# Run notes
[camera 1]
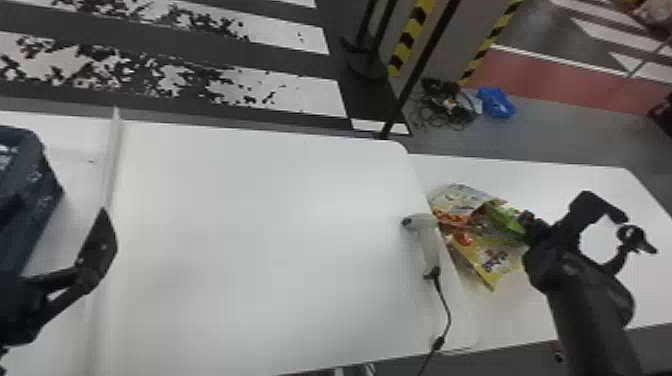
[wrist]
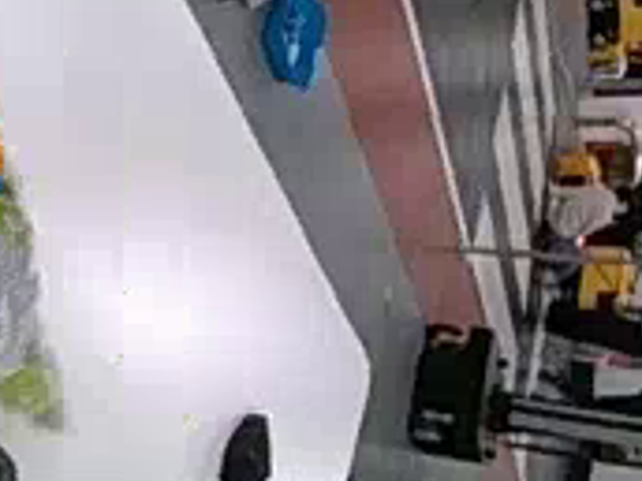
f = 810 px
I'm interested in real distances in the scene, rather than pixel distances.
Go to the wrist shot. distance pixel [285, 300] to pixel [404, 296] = 3.27 metres
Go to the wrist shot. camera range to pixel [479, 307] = 5.77 metres
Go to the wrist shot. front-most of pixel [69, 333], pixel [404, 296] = pixel [69, 333]
